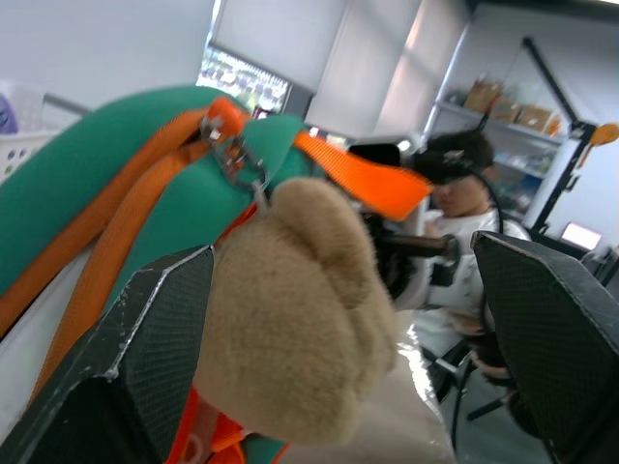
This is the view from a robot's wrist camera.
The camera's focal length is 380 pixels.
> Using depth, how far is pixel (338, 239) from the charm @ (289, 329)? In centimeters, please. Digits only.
2.9
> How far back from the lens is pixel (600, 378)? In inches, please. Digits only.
2.4
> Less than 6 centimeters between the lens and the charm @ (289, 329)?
no
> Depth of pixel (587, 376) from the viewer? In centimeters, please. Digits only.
6.1
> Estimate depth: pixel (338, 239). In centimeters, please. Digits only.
11.0
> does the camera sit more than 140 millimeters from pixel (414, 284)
yes
